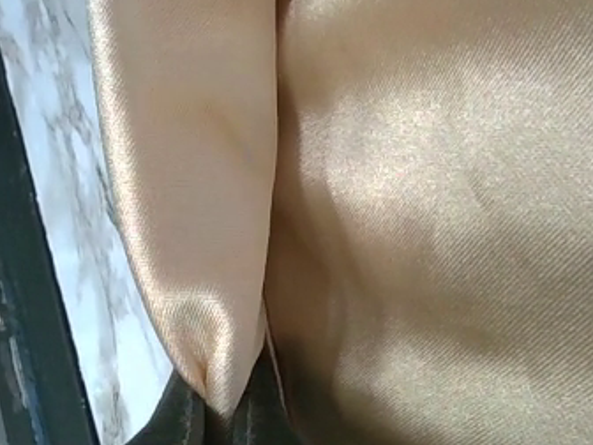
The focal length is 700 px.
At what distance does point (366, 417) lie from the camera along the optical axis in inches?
5.07

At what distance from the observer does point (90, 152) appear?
22.8 centimetres

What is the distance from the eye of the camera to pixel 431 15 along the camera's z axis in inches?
4.37

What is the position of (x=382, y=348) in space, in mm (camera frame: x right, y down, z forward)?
(15, 23, 125)

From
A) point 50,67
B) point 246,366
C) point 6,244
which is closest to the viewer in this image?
point 246,366

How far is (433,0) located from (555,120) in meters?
0.029

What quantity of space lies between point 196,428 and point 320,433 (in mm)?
45

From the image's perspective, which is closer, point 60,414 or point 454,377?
point 454,377

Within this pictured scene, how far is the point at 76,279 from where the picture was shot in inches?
9.91

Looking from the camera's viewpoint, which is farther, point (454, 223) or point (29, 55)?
point (29, 55)

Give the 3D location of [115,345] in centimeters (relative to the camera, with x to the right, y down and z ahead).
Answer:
(-6.1, 4.1, 22.7)

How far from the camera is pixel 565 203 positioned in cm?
9.5

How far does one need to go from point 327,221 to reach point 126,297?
104mm

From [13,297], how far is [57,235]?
7.6 cm

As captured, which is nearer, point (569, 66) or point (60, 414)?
point (569, 66)

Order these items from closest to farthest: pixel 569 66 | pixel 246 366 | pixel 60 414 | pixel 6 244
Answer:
1. pixel 569 66
2. pixel 246 366
3. pixel 60 414
4. pixel 6 244

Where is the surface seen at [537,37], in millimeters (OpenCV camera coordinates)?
(32, -24, 97)

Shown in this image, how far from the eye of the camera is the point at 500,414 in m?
0.105

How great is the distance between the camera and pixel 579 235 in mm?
93

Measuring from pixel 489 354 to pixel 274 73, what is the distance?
0.064 meters

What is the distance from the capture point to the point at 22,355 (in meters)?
0.316

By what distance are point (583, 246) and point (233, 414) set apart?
2.27 inches

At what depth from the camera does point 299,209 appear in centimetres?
14.1
